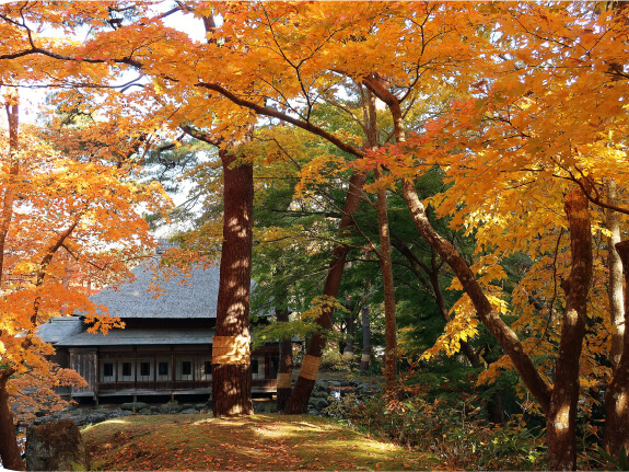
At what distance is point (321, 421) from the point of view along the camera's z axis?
21.6 feet

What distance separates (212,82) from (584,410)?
14.9ft

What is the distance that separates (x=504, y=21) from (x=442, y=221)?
5.70m

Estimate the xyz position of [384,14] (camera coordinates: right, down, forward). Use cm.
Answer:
(51, -161, 370)

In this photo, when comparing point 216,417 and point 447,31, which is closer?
point 447,31

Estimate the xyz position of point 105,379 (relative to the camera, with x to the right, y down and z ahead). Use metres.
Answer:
(-5.16, 3.54, 12.34)

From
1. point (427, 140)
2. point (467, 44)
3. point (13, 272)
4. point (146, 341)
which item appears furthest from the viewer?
point (146, 341)

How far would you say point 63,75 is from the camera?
187 inches

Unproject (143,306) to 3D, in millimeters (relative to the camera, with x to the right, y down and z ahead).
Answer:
(-4329, 1775, 12693)

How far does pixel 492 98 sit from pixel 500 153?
0.39 m

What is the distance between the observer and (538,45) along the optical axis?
297 centimetres

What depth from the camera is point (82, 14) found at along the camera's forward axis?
17.9 ft

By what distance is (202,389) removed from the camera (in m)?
12.5

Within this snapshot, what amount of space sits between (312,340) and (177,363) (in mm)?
5939

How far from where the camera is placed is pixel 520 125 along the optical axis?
314 centimetres

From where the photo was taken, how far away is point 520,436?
441 cm

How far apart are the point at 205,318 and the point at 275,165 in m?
6.27

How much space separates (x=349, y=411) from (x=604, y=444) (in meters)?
3.59

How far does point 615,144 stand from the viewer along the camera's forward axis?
4.43 meters

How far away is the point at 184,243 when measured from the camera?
291 inches

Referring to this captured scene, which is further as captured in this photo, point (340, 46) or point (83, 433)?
point (83, 433)

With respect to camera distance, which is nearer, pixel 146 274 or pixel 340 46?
pixel 340 46

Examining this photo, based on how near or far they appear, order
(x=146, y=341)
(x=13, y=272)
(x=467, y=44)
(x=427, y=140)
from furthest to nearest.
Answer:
(x=146, y=341)
(x=13, y=272)
(x=467, y=44)
(x=427, y=140)
